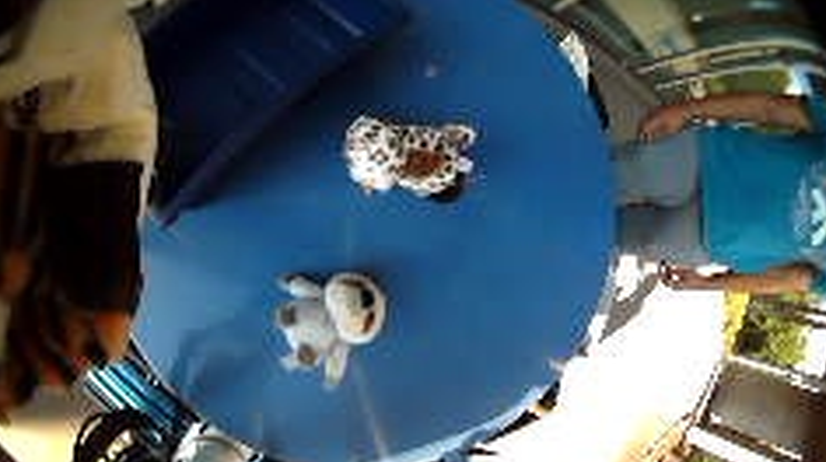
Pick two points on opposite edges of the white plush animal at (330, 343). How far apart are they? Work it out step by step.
True size ≈ 13.5 cm
Edges: (330, 278), (330, 386)
Apparent size = 386 - 278 = 108 px
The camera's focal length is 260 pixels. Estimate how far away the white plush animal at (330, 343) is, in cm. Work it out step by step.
Distance = focal length · true size / apparent size = 260 · 13.5 / 108 = 32.5 cm
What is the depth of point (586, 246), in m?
0.525
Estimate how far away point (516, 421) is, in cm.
118.1
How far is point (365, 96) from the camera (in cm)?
34.6
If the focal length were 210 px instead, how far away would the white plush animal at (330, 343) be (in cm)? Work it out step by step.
Distance = focal length · true size / apparent size = 210 · 13.5 / 108 = 26.2 cm
